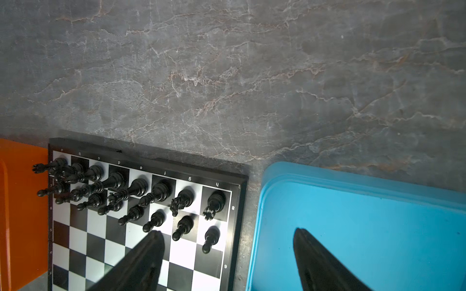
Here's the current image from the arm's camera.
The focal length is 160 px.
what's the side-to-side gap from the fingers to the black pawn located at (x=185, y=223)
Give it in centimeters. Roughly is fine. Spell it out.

left: four centimetres

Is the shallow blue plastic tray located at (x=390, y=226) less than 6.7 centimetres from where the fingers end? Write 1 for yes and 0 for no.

0

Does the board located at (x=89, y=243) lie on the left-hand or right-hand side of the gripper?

left

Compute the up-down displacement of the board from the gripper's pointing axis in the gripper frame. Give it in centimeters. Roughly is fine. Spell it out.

down: twelve centimetres

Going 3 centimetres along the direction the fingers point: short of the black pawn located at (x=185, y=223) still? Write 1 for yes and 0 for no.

1

